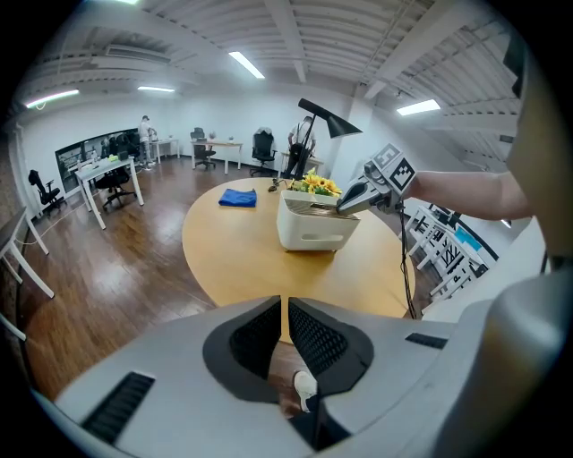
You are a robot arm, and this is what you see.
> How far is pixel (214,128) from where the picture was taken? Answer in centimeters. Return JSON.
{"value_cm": 329.1}
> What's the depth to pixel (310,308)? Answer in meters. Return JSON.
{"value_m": 0.084}
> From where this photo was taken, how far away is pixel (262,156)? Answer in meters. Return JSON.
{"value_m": 3.166}
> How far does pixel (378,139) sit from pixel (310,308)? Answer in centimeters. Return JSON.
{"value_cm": 397.3}
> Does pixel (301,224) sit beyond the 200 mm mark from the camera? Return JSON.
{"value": true}
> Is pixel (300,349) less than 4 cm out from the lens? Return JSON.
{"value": false}
